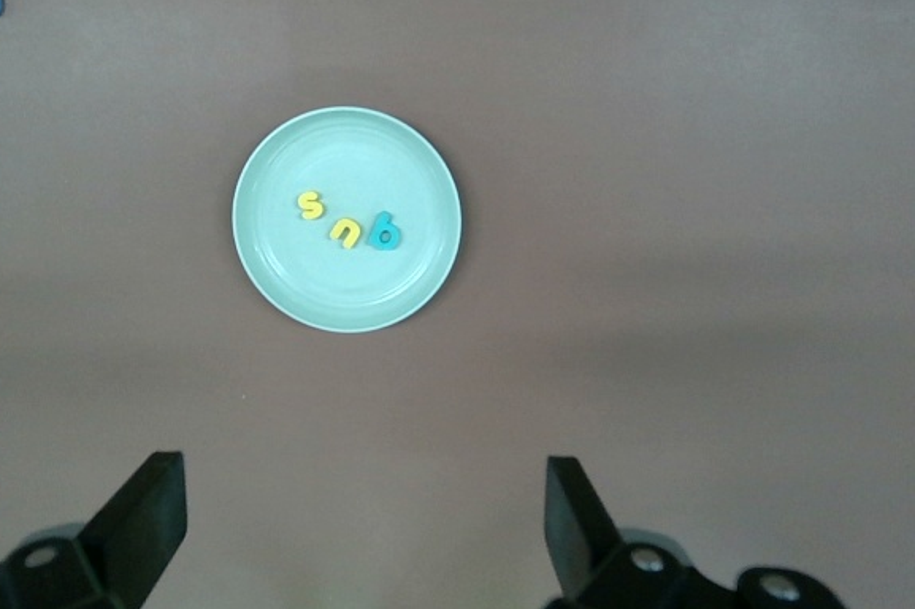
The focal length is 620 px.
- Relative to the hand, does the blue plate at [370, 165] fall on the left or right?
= left
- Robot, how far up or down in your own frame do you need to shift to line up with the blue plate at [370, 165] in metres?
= up: 0.087
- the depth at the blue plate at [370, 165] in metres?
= 0.544
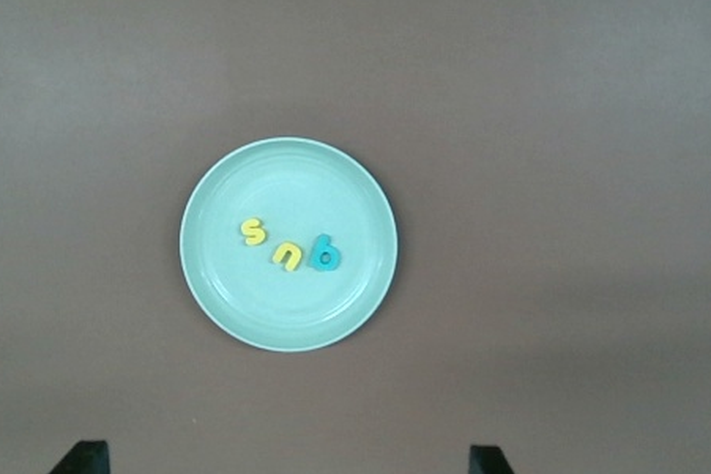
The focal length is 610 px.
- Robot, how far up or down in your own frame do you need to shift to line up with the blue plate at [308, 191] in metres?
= up: 0.055
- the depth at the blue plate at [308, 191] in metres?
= 0.572
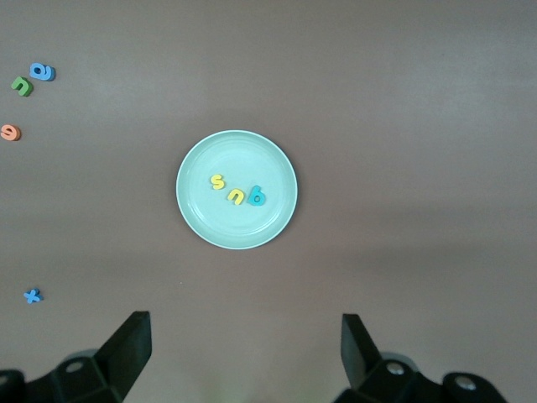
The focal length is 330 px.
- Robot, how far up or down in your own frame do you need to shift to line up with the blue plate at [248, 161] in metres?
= up: 0.084
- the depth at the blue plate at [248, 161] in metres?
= 0.543
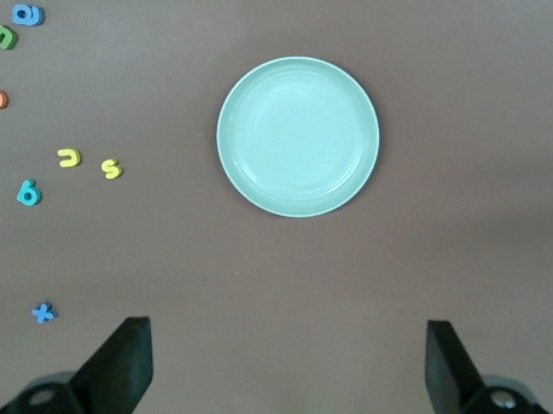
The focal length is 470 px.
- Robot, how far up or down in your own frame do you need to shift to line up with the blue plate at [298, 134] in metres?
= up: 0.043
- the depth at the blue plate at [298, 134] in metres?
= 0.593
